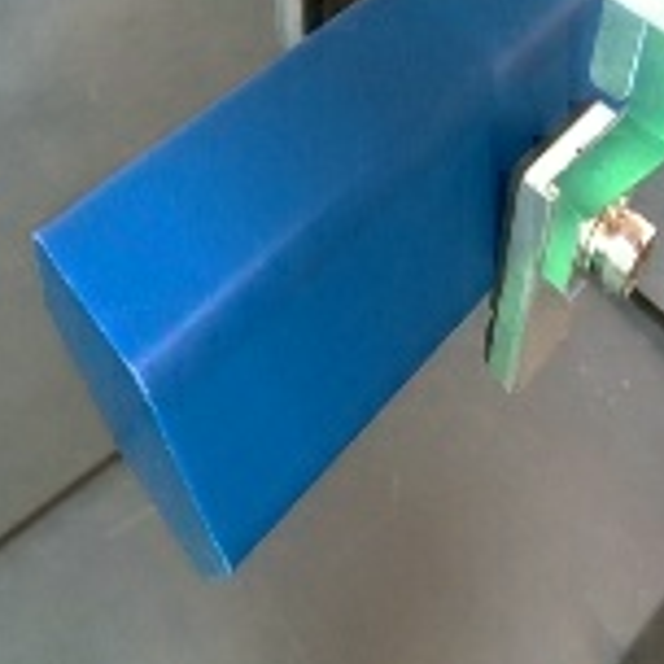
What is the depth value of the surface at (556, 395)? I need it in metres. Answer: 0.364 m
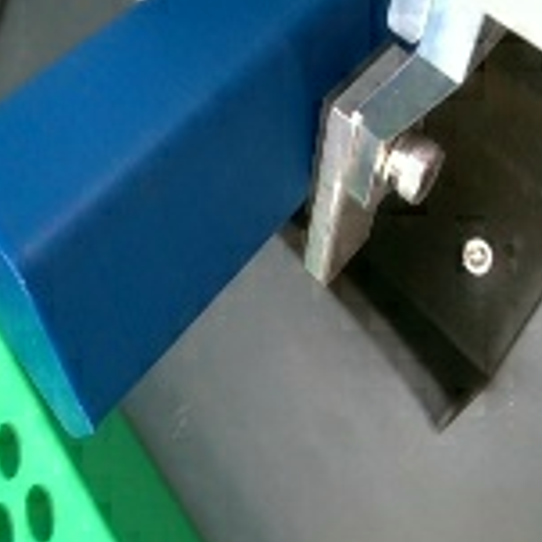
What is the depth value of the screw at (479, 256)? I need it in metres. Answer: 0.211 m
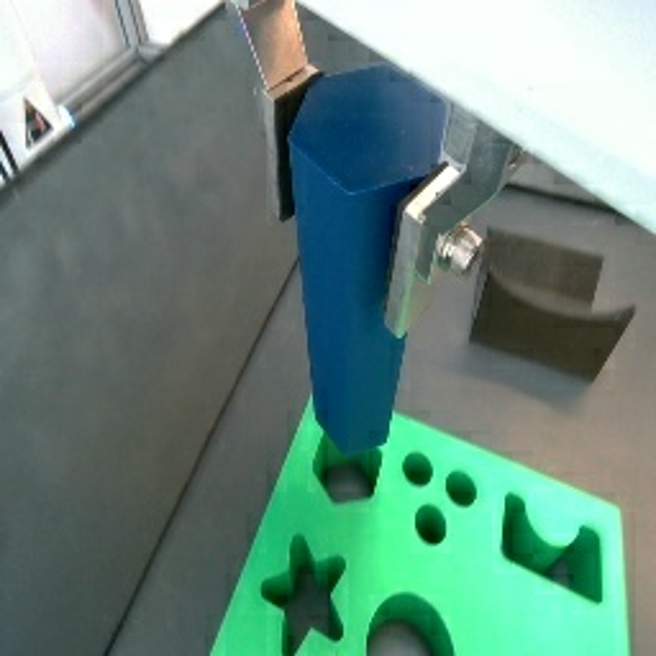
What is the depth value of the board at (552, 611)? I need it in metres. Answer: 0.246 m
